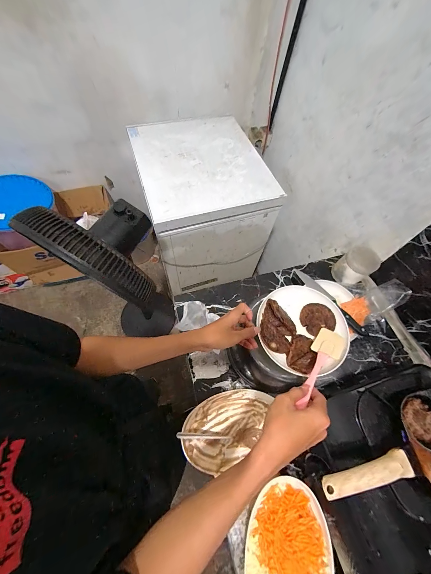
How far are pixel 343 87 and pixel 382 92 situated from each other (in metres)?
0.137

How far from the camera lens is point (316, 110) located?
2.363 feet

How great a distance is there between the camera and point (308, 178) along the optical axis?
33.00 inches

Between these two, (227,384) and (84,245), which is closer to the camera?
(84,245)

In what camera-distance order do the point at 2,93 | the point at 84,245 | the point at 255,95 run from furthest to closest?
the point at 255,95
the point at 2,93
the point at 84,245

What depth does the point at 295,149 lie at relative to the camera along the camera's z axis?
0.856 m

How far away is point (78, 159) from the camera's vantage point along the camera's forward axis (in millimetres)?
1117

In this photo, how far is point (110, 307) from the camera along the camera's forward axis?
1.402 metres

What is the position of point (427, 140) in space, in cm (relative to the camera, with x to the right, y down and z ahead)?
(43.8, -30.4, 45.5)

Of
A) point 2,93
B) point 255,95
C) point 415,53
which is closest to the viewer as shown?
point 415,53

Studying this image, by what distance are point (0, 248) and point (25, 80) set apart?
2.219 ft

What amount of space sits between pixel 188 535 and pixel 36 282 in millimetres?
1418

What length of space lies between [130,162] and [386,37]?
1.088m

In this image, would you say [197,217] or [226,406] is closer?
[226,406]

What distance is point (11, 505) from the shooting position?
179 millimetres

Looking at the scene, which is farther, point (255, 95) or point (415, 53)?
point (255, 95)

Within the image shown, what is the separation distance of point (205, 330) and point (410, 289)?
21.36 inches

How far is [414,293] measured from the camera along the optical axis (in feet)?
1.868

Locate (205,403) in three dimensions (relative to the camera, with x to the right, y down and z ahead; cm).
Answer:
(-2.5, 27.1, 53.5)

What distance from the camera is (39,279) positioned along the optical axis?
124.5 cm

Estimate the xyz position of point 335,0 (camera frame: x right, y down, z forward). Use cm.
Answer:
(30.1, -72.0, 53.3)

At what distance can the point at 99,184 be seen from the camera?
3.732 feet

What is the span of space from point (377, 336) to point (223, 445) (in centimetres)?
51.0
